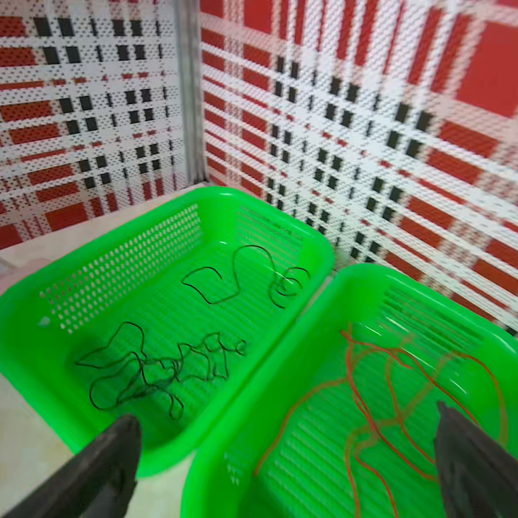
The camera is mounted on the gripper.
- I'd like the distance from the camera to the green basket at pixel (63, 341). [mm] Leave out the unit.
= 378
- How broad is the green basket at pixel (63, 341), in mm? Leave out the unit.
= 373
